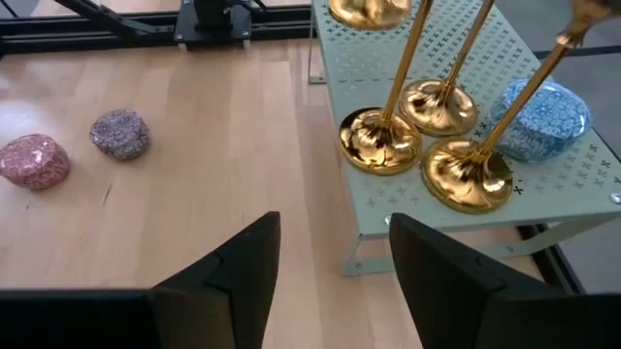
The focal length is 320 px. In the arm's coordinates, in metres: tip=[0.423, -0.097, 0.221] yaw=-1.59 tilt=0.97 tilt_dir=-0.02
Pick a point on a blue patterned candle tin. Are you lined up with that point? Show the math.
Blue patterned candle tin: pixel (550, 124)
Going straight down, the gripper lands at: (318, 329)
Offset right in the image ≈ 0.163 m
Offset up in the image ≈ 0.110 m
Image right, in the arm's axes = (cos(yaw), sin(yaw)) = (cos(-1.59), sin(-1.59)) = (-0.019, -1.000)
Image up, in the arm's axes = (-sin(yaw), cos(yaw)) = (1.000, -0.019)
Move = offset right × image right + offset up × image up = 0.163 × (-0.019, -1.000) + 0.110 × (1.000, -0.019) = (0.107, -0.165) m
Goal = tip + move = (0.423, -0.097) + (0.107, -0.165) = (0.530, -0.262) m
Length of the move = √(0.107² + (-0.165)²) = 0.197 m
Lined up (within 0.02 m)? 0.197 ≥ 0.02, so no
